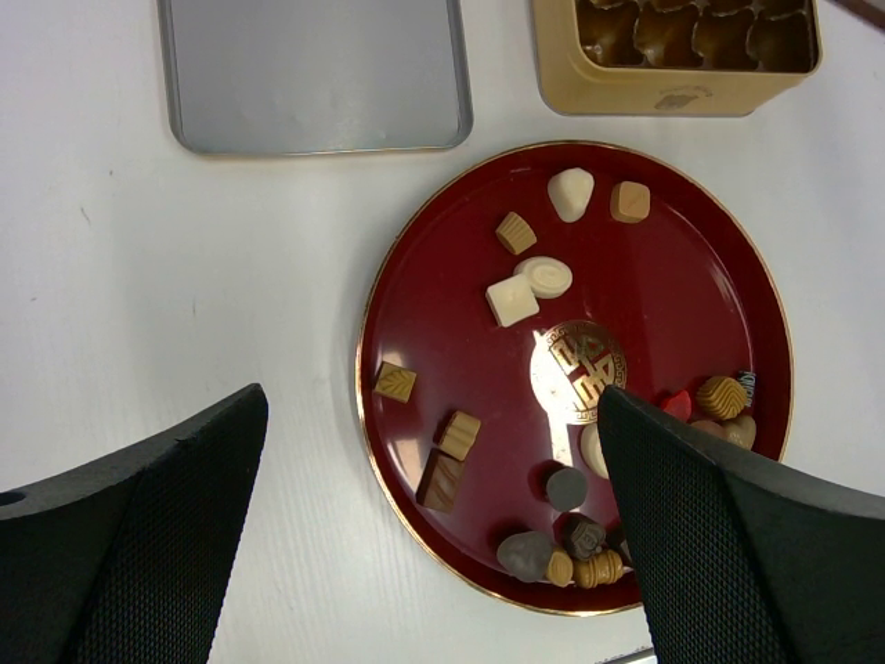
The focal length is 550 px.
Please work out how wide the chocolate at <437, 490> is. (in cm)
It measures about 2.2 cm.
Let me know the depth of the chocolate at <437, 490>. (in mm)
About 325 mm.
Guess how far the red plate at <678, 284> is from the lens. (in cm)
It's 38.5 cm away.
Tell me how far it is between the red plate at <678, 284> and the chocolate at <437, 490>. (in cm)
Just about 22.2 cm.
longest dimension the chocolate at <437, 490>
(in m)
Around 0.032 m, longest side.
